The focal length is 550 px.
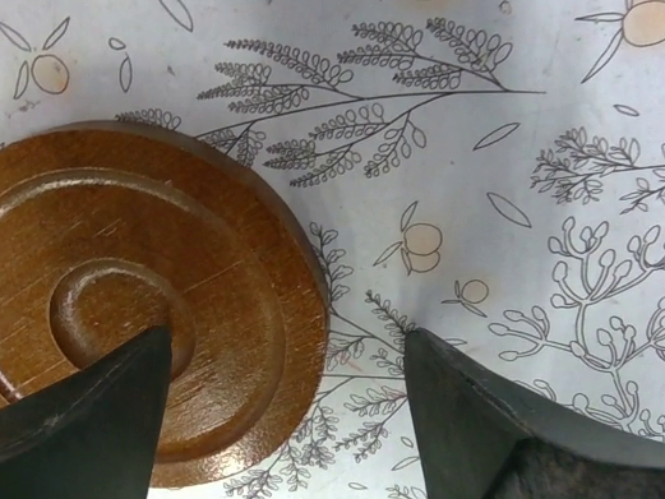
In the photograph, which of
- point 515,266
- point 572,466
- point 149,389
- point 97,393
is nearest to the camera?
point 572,466

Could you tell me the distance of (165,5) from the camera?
12.2cm

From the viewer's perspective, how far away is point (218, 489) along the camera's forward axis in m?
0.177

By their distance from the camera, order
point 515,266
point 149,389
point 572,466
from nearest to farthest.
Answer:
point 572,466 < point 149,389 < point 515,266

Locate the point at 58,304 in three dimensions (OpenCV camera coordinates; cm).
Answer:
(-7.5, 1.5, 14.4)

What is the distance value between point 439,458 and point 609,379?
67 mm

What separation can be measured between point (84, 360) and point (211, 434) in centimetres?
4.2

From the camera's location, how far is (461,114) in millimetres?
130

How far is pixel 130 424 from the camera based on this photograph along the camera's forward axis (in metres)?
0.109

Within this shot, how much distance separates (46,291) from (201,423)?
0.057 metres

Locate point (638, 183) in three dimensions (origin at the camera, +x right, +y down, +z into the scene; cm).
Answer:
(7.1, -1.5, 13.5)

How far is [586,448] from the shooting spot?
72 mm

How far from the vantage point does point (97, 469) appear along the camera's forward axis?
0.090 meters

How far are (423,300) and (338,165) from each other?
1.68 inches

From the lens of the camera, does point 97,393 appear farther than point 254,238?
No

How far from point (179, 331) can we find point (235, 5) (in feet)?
0.268

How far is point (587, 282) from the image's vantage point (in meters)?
0.145

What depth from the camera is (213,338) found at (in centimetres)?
14.5

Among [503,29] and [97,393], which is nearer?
[97,393]

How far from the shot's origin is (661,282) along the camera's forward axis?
0.144 m

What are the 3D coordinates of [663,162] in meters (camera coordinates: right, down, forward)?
(0.075, -0.020, 0.133)

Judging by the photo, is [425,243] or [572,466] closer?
[572,466]
